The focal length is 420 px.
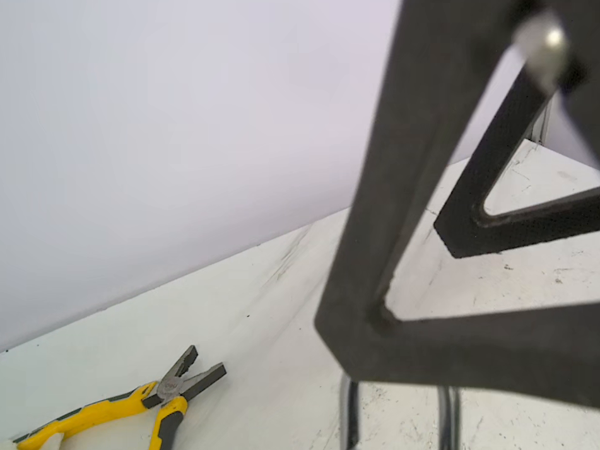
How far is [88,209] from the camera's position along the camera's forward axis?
0.49 m

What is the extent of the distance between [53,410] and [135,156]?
23.1cm

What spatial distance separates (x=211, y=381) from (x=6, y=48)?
0.30m

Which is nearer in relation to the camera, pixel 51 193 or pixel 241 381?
pixel 241 381

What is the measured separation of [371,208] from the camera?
6.3 cm

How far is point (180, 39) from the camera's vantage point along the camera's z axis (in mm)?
464

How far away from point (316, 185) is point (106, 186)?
0.23m

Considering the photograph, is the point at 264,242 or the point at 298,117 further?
the point at 264,242

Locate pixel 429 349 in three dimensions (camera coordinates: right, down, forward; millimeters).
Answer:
(21, 19, 64)

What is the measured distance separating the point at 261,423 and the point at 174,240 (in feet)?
0.83

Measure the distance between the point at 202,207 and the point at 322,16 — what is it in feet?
0.80

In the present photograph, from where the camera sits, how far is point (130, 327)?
0.47 metres

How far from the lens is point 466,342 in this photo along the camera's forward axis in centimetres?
5.9

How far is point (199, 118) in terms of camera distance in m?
0.50

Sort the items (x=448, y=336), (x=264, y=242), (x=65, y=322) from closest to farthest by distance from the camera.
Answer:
(x=448, y=336) → (x=65, y=322) → (x=264, y=242)

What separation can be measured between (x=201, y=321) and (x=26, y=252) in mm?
174

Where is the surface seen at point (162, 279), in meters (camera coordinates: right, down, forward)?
(-0.154, 0.063, 0.550)

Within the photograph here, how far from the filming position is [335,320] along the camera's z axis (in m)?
0.08

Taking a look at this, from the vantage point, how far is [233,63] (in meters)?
0.49

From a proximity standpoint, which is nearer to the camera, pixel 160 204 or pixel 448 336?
pixel 448 336

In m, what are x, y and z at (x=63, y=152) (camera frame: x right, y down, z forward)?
(-0.209, -0.058, 0.465)

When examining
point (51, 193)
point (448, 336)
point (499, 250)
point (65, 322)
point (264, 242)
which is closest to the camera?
point (448, 336)

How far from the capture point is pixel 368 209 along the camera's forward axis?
0.210 feet
